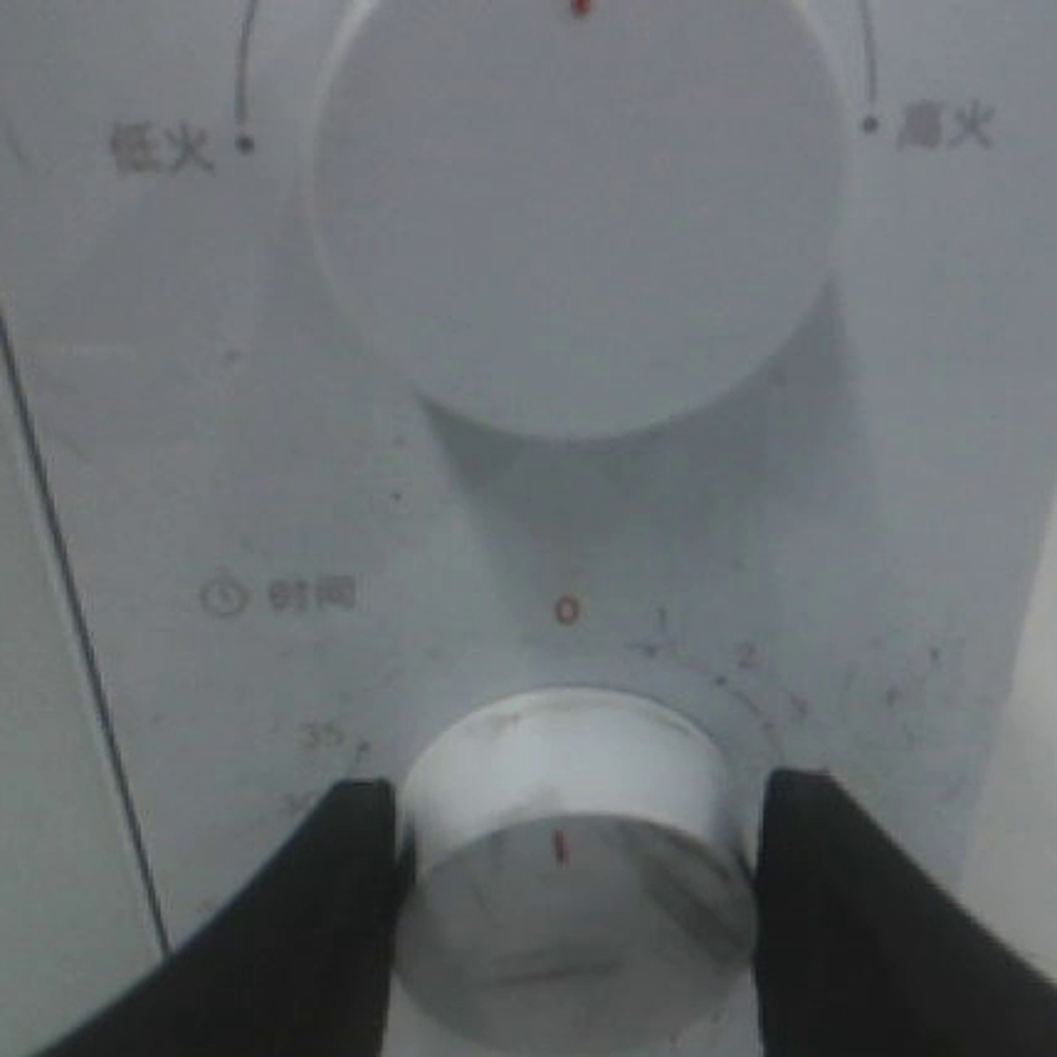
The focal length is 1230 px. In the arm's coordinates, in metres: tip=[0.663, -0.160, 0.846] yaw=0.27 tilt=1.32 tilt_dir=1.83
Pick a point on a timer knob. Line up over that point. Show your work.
Timer knob: at (574, 927)
Going straight down, the gripper lands at: (570, 865)
Error right in the picture ≈ 0.001 m
Error up in the picture ≈ -0.004 m
Picture right, in the arm's axes = (cos(yaw), sin(yaw)) = (cos(0.27), sin(0.27)) = (0.964, 0.267)
Picture up, in the arm's axes = (-sin(yaw), cos(yaw)) = (-0.267, 0.964)
Move = error right * picture right + error up * picture up = 0.001 * (0.964, 0.267) + (-0.004) * (-0.267, 0.964) = (0.002, -0.004) m
Goal = tip + move = (0.663, -0.160) + (0.002, -0.004) = (0.665, -0.164) m
Length of the move = sqrt(0.002^2 + (-0.004)^2) = 0.004 m
Lined up to begin with (within 0.02 m)? 0.004 < 0.02, so yes
